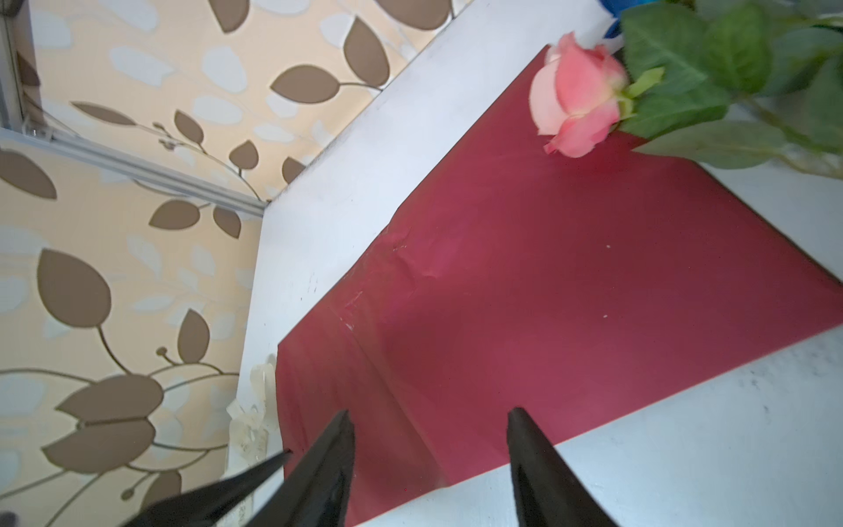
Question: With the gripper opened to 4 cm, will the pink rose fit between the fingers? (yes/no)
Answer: No

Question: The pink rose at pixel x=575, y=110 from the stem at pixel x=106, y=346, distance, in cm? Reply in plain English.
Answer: roughly 85.2 cm

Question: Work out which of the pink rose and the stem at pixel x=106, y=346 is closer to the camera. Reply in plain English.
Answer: The pink rose is in front.

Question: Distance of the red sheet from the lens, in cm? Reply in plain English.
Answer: 22.1 cm from the camera.

